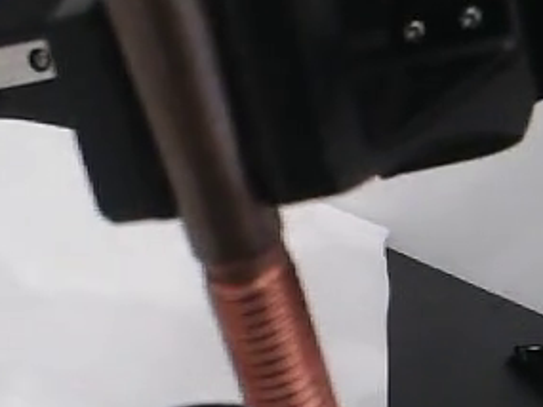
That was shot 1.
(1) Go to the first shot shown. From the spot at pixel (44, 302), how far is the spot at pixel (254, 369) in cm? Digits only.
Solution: 36.0
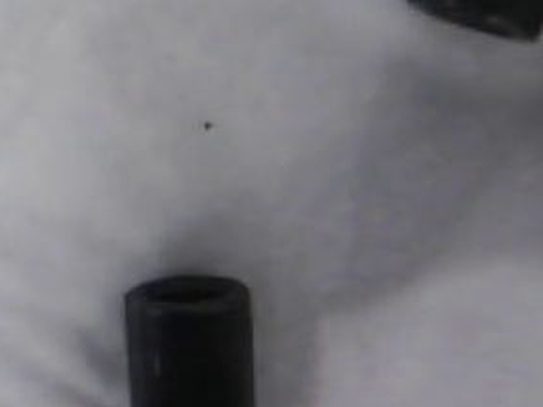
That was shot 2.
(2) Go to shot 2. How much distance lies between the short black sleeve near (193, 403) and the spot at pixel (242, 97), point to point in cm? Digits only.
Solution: 4.3
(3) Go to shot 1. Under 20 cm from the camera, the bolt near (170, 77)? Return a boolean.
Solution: True
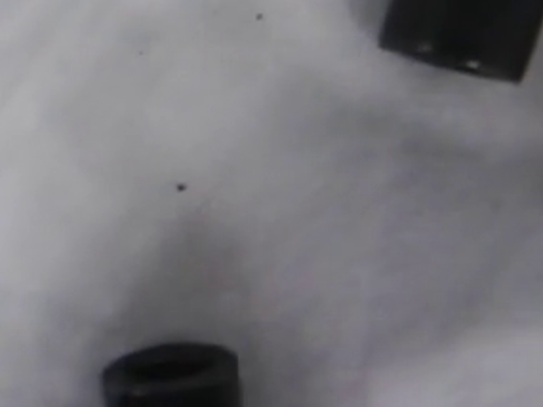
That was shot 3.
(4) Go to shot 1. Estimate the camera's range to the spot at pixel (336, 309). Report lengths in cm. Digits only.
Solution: 56.8
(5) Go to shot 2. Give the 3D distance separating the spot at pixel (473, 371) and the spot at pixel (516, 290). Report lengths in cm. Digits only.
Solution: 1.4
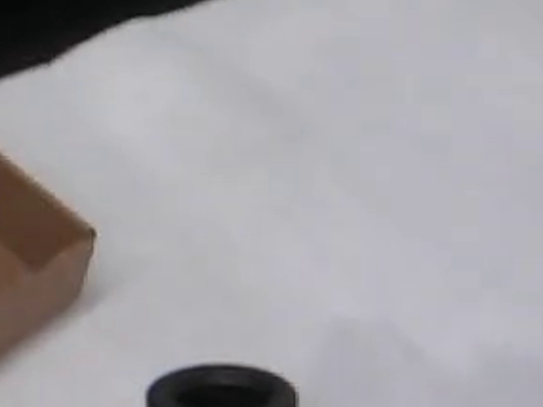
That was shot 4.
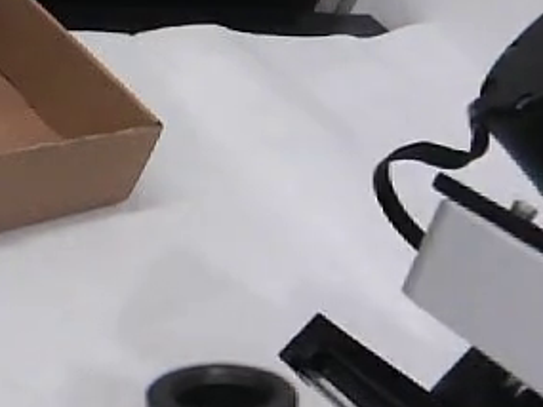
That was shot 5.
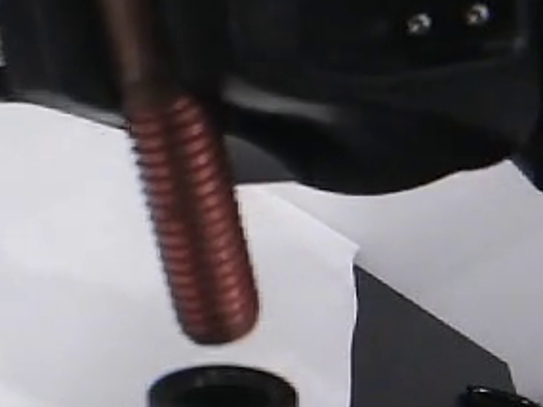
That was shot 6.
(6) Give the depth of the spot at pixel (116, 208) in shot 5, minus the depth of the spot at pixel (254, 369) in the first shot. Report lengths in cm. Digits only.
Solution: 38.1
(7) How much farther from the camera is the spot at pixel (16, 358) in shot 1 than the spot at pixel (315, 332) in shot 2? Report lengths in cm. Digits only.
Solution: 25.6
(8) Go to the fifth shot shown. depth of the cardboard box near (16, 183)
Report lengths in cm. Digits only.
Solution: 40.5
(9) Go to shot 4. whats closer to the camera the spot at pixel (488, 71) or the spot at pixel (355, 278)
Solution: spot at pixel (355, 278)
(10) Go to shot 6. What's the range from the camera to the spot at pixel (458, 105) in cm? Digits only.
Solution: 12.0
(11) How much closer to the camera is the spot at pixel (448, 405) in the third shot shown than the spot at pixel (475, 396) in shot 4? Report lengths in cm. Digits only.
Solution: 39.3
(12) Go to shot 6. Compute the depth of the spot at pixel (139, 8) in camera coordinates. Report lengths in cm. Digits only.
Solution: 9.2
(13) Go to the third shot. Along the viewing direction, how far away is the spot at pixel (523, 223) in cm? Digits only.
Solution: 13.1
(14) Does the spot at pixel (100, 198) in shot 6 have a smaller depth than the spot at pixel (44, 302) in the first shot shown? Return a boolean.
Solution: False
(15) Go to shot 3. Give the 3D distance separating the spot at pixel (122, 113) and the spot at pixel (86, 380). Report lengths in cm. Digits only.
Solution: 3.7
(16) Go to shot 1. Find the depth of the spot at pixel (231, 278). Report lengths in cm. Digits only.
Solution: 9.3
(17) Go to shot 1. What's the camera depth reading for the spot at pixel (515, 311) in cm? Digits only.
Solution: 68.8
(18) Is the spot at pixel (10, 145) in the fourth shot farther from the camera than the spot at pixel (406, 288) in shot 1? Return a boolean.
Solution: False
